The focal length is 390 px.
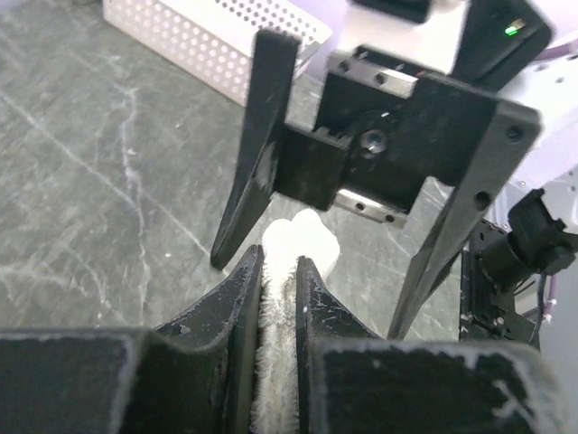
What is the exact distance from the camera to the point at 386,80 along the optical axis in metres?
0.200

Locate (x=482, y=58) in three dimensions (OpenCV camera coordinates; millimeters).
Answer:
(118, -97, 234)

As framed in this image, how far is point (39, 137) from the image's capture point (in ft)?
1.383

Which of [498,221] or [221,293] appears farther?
[498,221]

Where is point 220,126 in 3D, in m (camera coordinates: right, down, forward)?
(-0.092, -0.123, 0.534)

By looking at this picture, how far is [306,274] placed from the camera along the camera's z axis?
0.119 m

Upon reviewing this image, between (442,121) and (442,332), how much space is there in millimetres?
348

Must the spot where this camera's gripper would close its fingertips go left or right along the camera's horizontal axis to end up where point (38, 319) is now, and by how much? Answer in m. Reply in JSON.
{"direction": "left", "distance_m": 0.204}

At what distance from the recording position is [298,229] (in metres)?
0.157

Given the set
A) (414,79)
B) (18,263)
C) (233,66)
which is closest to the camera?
(414,79)

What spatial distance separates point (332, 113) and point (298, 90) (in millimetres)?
451

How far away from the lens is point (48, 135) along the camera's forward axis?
1.403 ft

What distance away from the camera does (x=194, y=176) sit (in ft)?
1.530

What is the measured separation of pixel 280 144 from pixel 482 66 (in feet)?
0.444

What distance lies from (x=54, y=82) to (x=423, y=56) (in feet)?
1.484

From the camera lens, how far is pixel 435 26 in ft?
0.612

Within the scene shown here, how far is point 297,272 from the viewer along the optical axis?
0.405ft

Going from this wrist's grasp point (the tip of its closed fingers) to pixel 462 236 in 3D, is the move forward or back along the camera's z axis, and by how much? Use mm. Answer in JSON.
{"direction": "forward", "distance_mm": 29}

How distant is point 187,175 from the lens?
464mm

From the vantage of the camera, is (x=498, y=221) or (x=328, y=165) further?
(x=498, y=221)

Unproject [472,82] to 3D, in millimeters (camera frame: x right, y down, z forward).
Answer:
(117, -85, 243)

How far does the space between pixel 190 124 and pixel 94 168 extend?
13.9 cm

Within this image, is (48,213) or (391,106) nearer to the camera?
(391,106)

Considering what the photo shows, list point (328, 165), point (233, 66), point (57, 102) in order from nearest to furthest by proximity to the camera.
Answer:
point (328, 165) → point (57, 102) → point (233, 66)

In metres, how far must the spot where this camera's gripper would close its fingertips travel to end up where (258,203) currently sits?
0.075

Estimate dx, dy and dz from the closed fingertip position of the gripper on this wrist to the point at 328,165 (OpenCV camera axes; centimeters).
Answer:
(2.5, -4.8, 8.0)

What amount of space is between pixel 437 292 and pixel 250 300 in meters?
0.454
